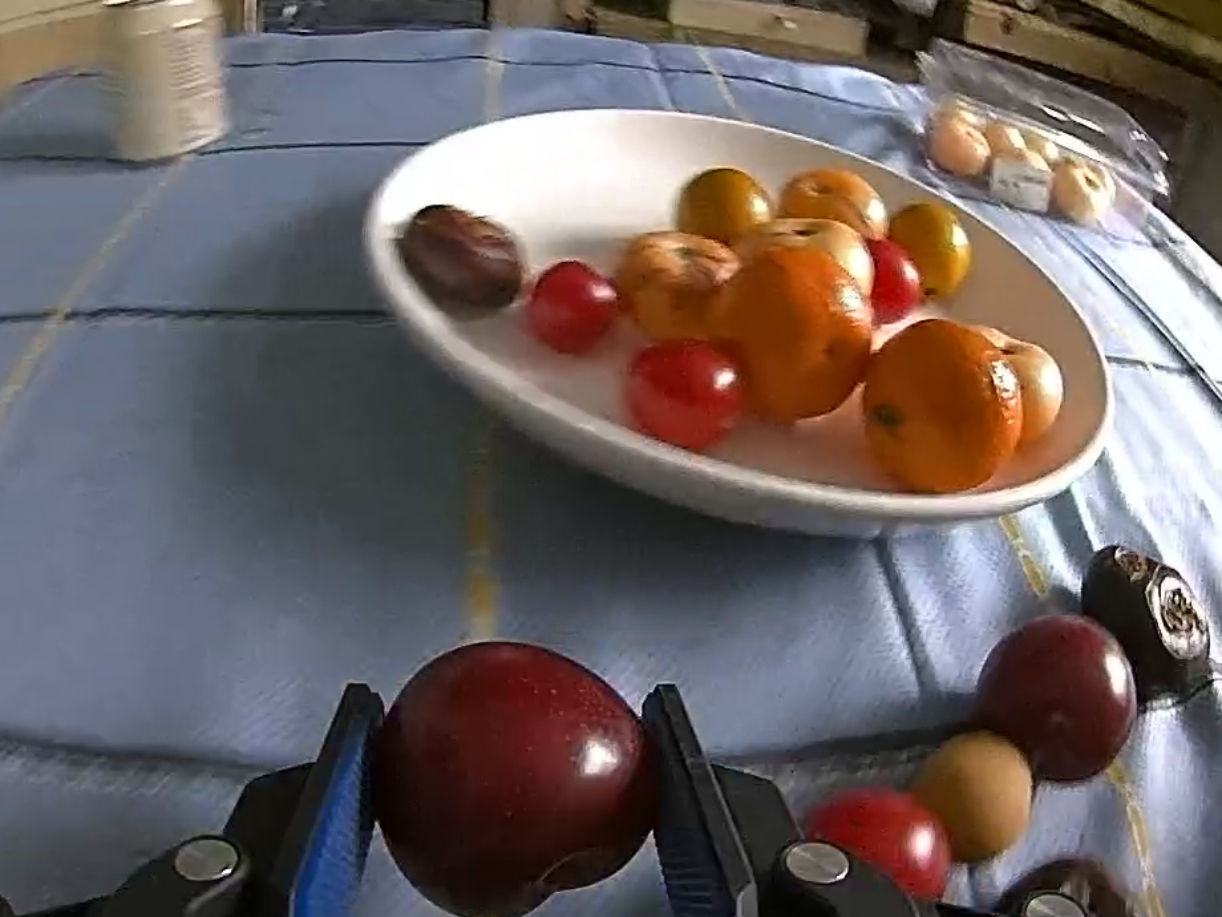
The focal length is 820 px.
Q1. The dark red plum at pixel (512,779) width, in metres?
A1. I'd estimate 0.039 metres.

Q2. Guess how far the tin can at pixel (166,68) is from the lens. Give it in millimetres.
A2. Maybe 333 millimetres.

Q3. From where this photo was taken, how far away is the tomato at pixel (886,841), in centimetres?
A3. It's about 12.3 centimetres away.

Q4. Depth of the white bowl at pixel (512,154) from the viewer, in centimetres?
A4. Somewhere near 31.0 centimetres.

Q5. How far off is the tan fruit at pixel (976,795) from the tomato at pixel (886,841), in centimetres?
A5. Roughly 2.8 centimetres.

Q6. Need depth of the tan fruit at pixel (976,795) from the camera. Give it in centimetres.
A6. It's roughly 13.4 centimetres from the lens.

